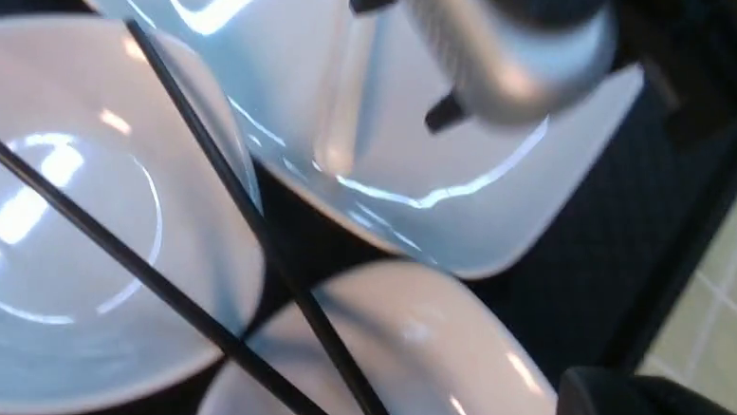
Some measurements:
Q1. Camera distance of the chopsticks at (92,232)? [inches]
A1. 10.8

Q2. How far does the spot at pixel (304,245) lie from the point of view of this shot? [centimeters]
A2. 30.8

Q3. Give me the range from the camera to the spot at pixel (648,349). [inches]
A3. 13.8

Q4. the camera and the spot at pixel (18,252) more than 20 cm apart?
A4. yes

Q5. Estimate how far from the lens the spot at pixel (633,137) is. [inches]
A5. 14.9

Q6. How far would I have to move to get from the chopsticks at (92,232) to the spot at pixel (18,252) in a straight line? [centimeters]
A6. 2.4

